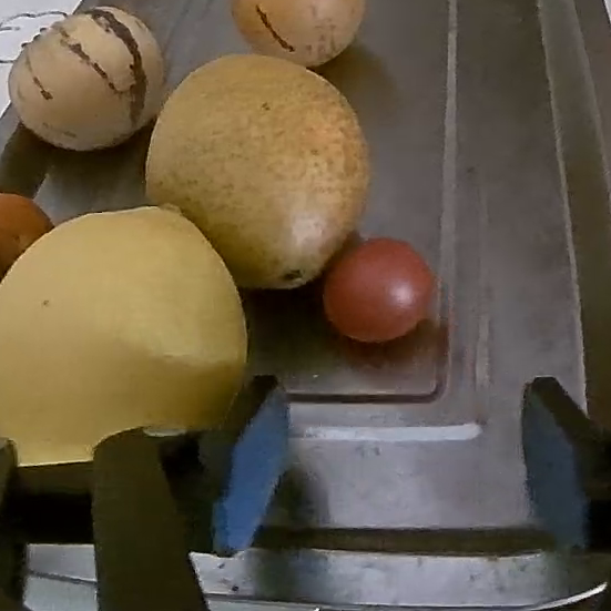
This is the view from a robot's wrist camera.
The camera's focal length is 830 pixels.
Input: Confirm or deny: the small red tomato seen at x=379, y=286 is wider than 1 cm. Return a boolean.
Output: true
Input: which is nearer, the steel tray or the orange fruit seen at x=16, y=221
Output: That's the orange fruit.
